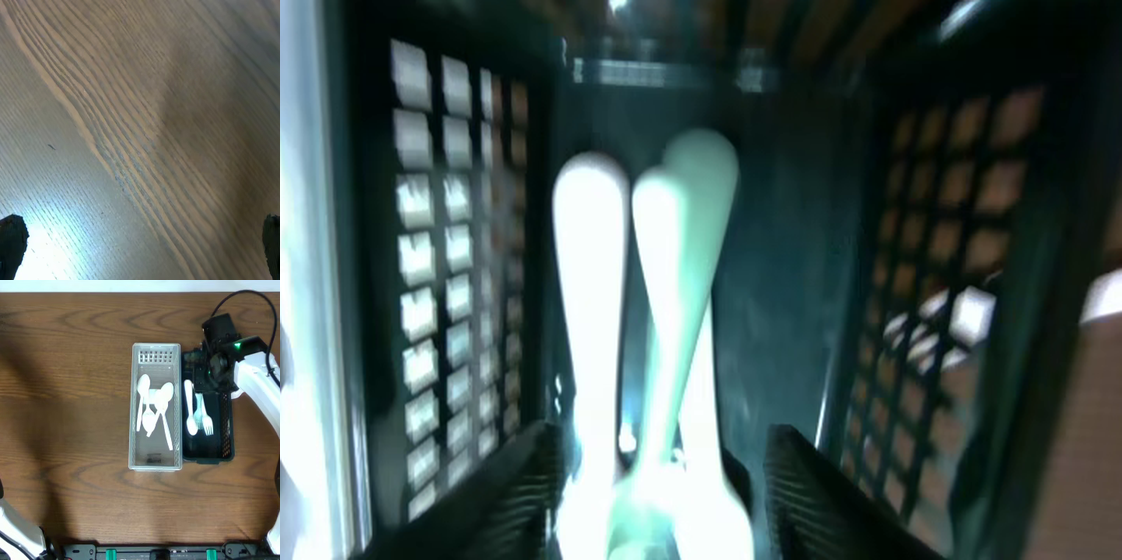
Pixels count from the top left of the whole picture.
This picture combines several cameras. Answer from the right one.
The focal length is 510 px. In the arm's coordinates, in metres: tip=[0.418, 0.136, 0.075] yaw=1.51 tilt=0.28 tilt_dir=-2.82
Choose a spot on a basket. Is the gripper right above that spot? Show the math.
Basket: pixel (463, 233)
Going straight down, the gripper lands at: (687, 341)
Error right in the picture ≈ -0.052 m
Error up in the picture ≈ 0.040 m
Picture right, in the arm's axes = (cos(yaw), sin(yaw)) = (cos(1.51), sin(1.51)) = (0.061, 0.998)
Picture up, in the arm's axes = (-sin(yaw), cos(yaw)) = (-0.998, 0.061)
Move = error right · picture right + error up · picture up = -0.052 · (0.061, 0.998) + 0.040 · (-0.998, 0.061) = (-0.043, -0.049) m
New position = tip + move = (0.418, 0.136) + (-0.043, -0.049) = (0.375, 0.087) m
Distance to move = √((-0.043)² + (-0.049)²) = 0.065 m
Lined up (within 0.02 m)? 0.065 ≥ 0.02, so no
